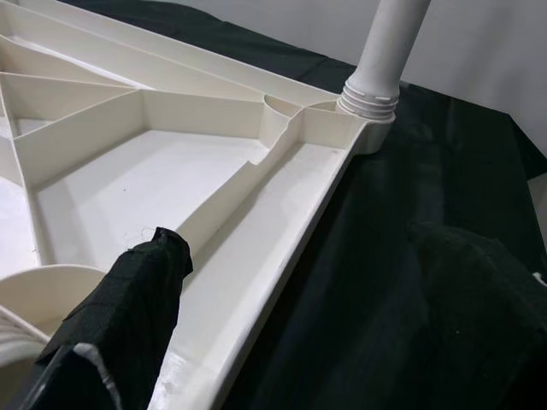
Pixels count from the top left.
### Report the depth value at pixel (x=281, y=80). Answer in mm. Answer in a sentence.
The depth of pixel (x=281, y=80) is 338 mm.

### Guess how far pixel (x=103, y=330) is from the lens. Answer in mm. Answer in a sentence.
Pixel (x=103, y=330) lies at roughly 60 mm from the camera.

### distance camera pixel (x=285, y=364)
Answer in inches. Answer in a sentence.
Relative to the camera, pixel (x=285, y=364) sits at a depth of 6.0 in.

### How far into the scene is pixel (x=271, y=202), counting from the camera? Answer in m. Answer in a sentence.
From where the picture was taken, pixel (x=271, y=202) is about 0.234 m away.

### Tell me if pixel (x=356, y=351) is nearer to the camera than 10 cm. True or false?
False.

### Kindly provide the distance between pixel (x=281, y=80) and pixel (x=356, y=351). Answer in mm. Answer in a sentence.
The distance of pixel (x=281, y=80) from pixel (x=356, y=351) is about 261 mm.

